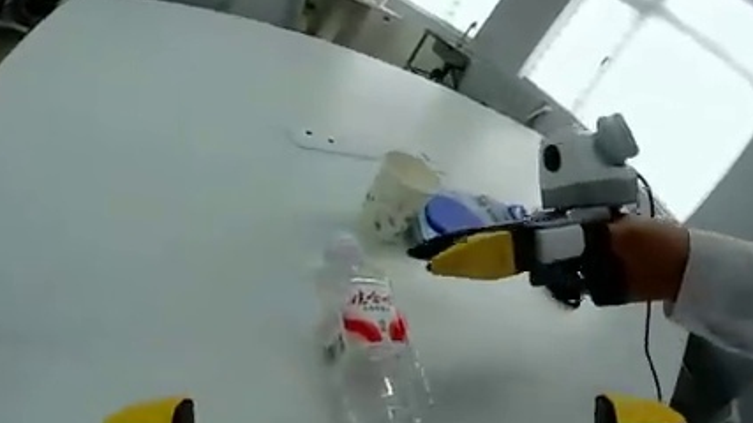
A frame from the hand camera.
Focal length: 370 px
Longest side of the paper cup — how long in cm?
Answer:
9.8cm.
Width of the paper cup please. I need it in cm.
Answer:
5.5cm.
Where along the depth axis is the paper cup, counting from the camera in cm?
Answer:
34.5cm.
